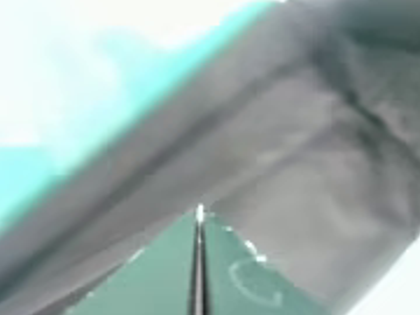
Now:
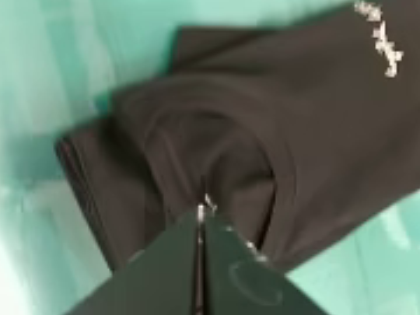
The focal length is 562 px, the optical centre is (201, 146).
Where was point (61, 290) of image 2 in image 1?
out of view
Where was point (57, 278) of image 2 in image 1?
out of view
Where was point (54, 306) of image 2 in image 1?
out of view
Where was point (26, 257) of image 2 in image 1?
out of view
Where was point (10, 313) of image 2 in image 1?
out of view
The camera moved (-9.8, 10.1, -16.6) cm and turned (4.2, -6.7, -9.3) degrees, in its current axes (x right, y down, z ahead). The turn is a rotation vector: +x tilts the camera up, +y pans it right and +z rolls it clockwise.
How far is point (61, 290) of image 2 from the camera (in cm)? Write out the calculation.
In image 1: out of view, so can't triangulate
Depth ≈ 40.4 cm
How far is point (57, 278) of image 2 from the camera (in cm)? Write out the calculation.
In image 1: out of view, so can't triangulate
Depth ≈ 40.2 cm
